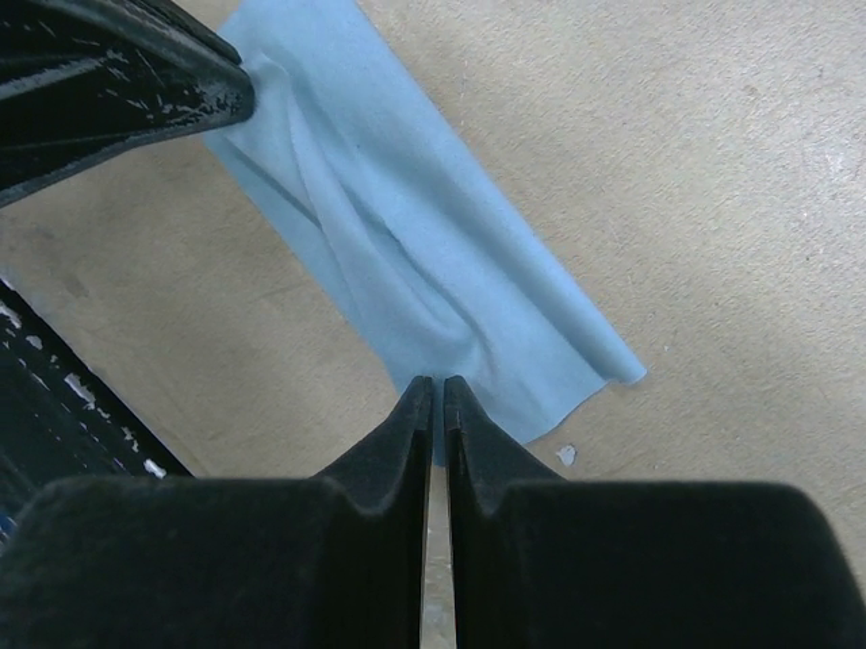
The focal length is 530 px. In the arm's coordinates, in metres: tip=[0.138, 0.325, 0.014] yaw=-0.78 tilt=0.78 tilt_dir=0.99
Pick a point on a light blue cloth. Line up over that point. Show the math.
Light blue cloth: at (349, 161)
Spot straight below the gripper: (440, 384)
Offset right in the picture ≈ -0.024 m
Offset up in the picture ≈ 0.062 m
Picture right, in the arm's axes = (cos(yaw), sin(yaw)) = (cos(-0.78), sin(-0.78)) = (0.711, -0.703)
Picture up, in the arm's axes = (-sin(yaw), cos(yaw)) = (0.703, 0.711)
Move = offset right × picture right + offset up × picture up = -0.024 × (0.711, -0.703) + 0.062 × (0.703, 0.711) = (0.027, 0.061) m
Target = tip + move = (0.138, 0.325) + (0.027, 0.061) = (0.165, 0.386) m
Length of the move = √(0.027² + 0.061²) = 0.067 m
Lined up before the move (within 0.02 m)? 0.067 ≥ 0.02, so no
